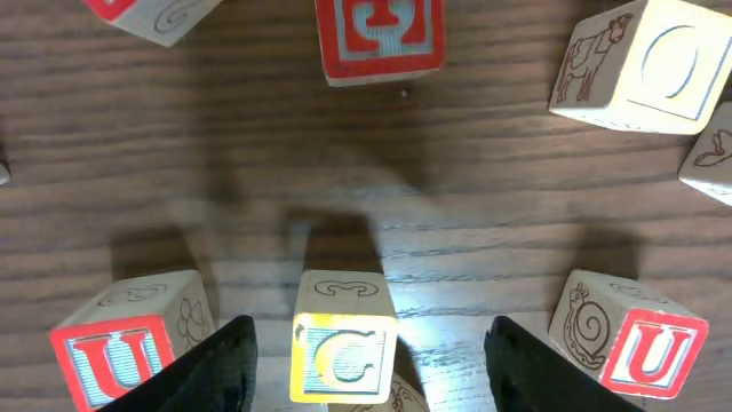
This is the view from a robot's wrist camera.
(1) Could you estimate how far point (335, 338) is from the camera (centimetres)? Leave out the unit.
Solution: 10.5
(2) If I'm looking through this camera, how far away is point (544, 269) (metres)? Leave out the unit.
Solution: 0.140
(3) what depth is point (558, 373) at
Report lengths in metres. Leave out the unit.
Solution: 0.066
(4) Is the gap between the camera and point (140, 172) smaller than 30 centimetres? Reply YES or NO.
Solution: YES
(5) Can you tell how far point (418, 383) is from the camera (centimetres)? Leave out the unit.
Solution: 14.8
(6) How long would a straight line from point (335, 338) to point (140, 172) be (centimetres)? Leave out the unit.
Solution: 8.2
